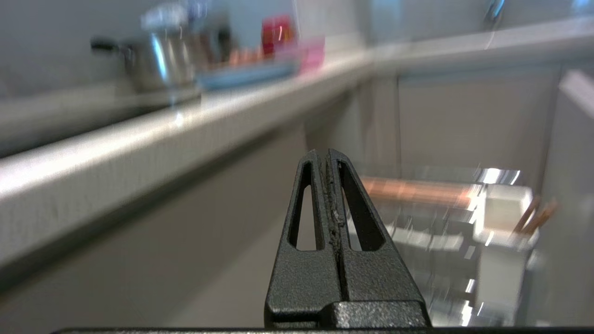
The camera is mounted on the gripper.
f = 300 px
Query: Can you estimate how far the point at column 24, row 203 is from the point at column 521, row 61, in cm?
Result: 78.8
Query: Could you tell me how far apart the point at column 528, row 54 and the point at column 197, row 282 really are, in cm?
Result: 71.3
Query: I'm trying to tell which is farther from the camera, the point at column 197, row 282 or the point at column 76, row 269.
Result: point at column 197, row 282
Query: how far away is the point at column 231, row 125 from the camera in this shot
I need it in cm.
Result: 35.6
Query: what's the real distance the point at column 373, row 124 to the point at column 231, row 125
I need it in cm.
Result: 51.2
